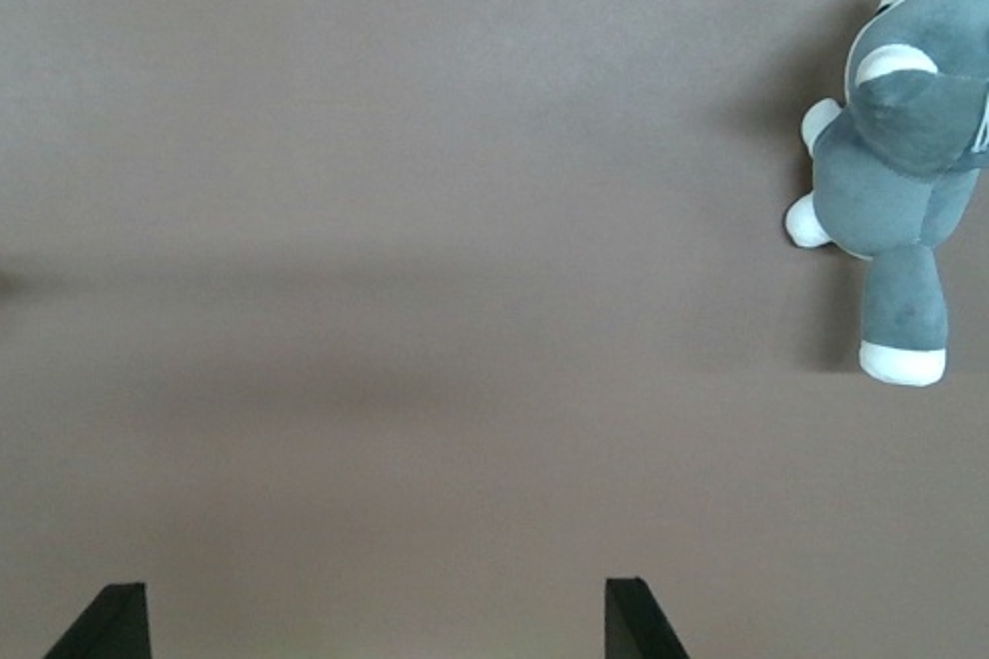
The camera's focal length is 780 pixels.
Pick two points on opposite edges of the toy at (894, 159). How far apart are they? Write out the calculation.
Physical size ≈ 12.3 cm
Edges: (803, 119), (972, 194)
Size in pixels = √((972 - 803)² + (194 - 119)²) = 185 px
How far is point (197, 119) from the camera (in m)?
0.62
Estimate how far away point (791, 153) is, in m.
0.59
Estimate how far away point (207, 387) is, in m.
0.67
